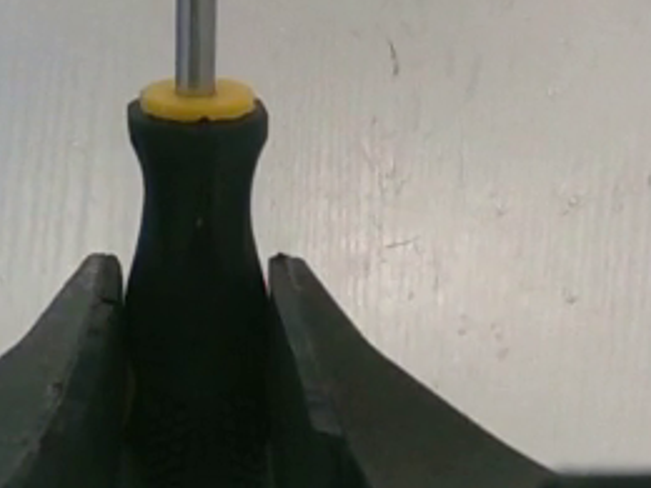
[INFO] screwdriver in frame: yes
